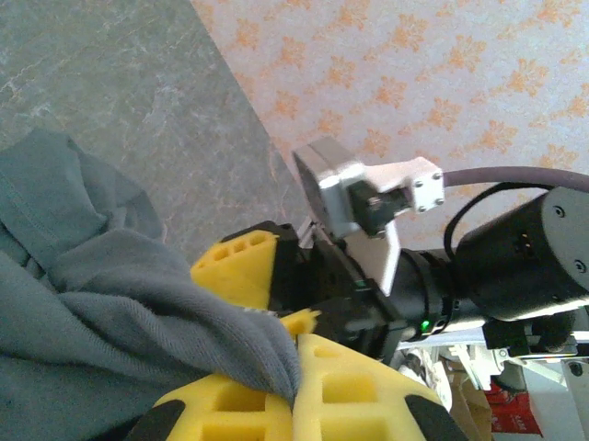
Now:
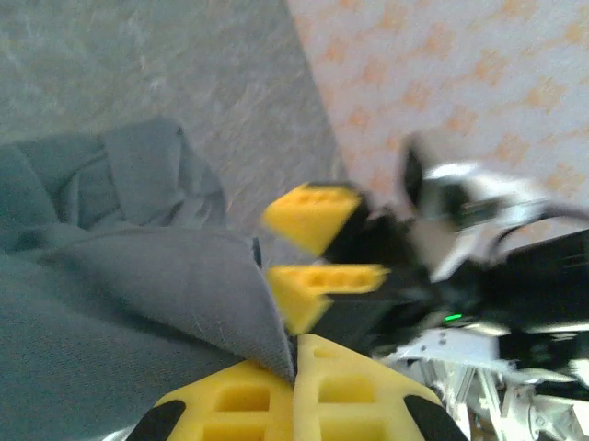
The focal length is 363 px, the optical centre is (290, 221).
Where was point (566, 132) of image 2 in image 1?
[492, 89]
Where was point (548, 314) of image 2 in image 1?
moved
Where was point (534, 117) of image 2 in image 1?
[460, 77]
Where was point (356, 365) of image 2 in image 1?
on the gripper
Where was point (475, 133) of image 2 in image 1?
[406, 102]
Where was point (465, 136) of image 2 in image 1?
[397, 106]
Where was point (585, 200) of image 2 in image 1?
[519, 152]
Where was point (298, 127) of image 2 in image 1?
[223, 126]
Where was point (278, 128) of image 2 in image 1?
[201, 132]
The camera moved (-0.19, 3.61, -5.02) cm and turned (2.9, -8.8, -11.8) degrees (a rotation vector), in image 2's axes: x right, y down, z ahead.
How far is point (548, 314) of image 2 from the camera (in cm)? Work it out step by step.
In image 1: it moved, so can't triangulate
Depth ≈ 21.0 cm
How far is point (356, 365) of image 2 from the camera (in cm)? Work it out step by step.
In image 1: it moves with the camera, so can't triangulate
Depth ≈ 7.0 cm
